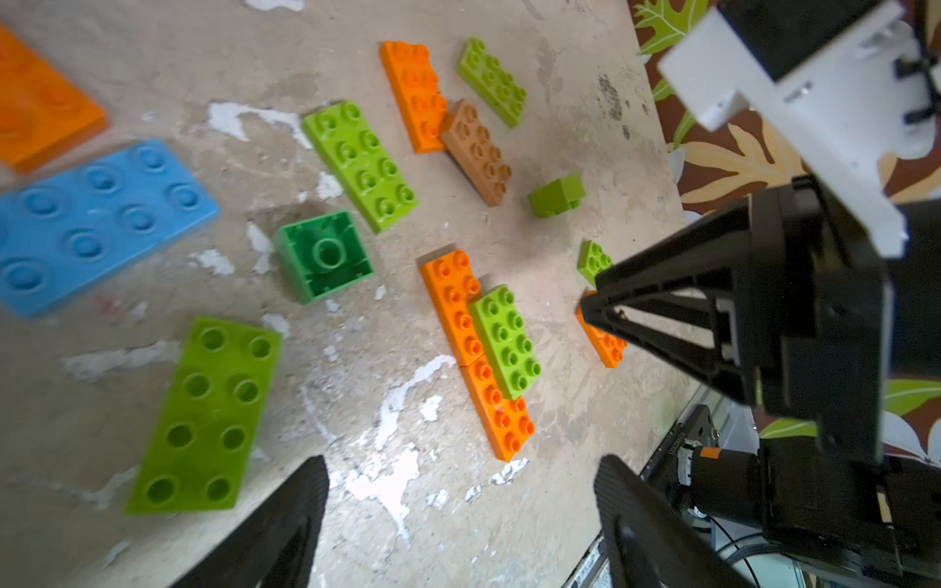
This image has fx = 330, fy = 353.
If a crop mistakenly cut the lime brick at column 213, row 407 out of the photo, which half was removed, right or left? Left.
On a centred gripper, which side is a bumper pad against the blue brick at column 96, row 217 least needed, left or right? Right.
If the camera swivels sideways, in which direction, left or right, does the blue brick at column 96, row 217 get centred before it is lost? Left.
